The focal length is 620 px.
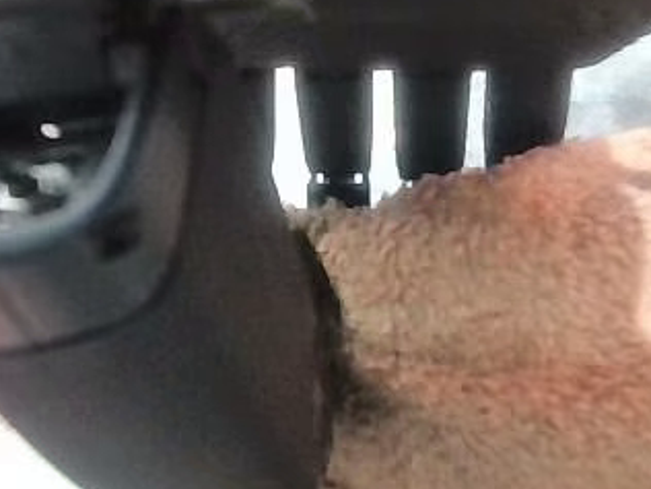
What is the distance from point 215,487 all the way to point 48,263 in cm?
3.8

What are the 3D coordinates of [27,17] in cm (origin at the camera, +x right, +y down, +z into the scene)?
(-2.3, -1.8, 5.0)

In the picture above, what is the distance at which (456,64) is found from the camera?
0.225 ft

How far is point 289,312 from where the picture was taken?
3.03 inches

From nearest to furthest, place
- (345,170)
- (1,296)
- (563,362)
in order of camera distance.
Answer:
(1,296) → (563,362) → (345,170)

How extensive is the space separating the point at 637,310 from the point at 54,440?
78mm

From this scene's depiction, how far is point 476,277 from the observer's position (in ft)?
0.292

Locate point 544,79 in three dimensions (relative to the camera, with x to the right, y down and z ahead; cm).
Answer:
(3.5, -2.6, 9.5)

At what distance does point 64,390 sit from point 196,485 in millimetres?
23

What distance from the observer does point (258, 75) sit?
6.7cm

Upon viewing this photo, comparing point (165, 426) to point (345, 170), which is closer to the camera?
point (165, 426)

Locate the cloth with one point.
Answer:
[649,405]

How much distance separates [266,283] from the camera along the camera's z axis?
2.75 inches

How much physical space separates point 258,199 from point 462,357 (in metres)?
0.041

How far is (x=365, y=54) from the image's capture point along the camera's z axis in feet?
0.212

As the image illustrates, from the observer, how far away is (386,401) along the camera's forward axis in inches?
3.54

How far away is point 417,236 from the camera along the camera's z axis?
3.66 inches

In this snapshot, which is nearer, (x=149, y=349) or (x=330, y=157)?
(x=149, y=349)
